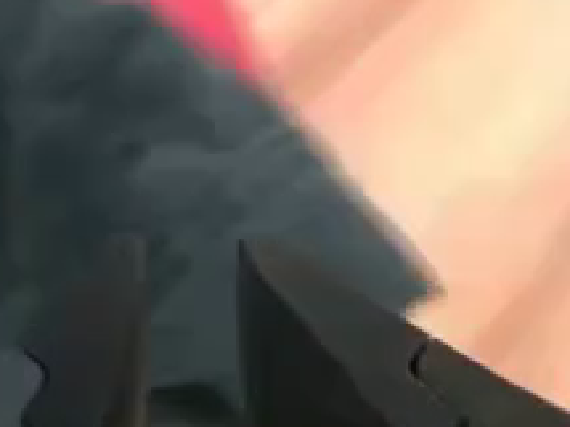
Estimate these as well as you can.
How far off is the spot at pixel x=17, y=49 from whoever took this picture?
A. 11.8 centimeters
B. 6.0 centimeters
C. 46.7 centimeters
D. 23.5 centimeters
D
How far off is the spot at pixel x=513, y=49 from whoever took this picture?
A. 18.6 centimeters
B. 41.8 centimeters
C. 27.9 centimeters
B
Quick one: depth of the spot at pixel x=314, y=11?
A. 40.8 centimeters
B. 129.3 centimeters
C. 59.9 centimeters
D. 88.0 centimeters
A
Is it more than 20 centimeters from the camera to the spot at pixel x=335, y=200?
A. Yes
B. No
A
